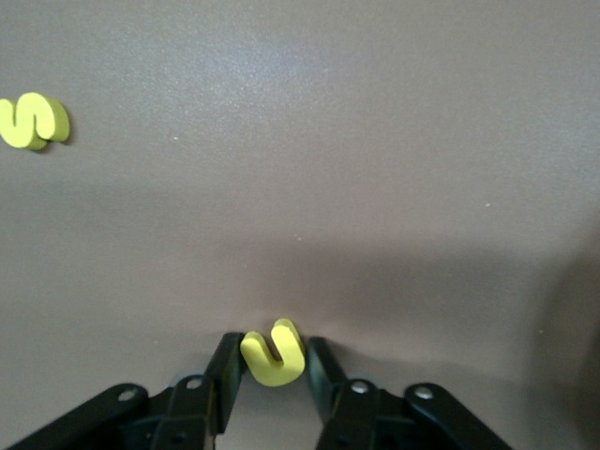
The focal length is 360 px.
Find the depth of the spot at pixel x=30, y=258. 15.9cm
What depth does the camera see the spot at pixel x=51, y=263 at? 15.8cm
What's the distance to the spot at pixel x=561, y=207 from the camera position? 14.0cm
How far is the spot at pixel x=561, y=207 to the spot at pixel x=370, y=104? 8.4cm
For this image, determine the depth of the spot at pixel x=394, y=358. 15.2cm
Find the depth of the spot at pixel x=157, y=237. 15.3cm
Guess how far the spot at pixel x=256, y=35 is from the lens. 14.0cm
